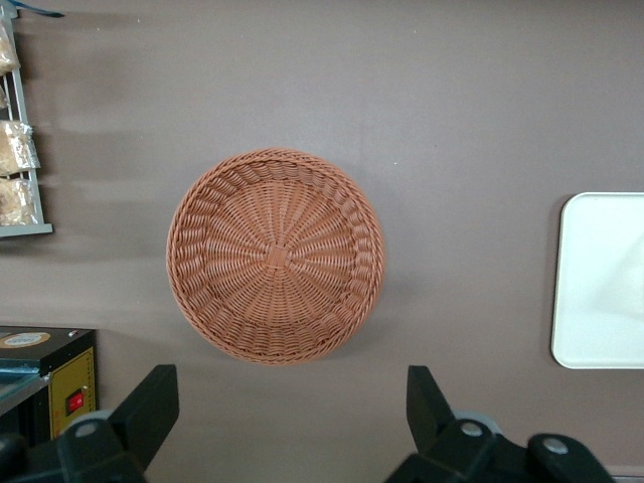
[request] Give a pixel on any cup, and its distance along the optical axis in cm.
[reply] I can't find the cup in this picture.
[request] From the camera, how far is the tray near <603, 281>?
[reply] 57.7 centimetres
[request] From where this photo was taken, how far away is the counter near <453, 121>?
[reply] 55.5 centimetres
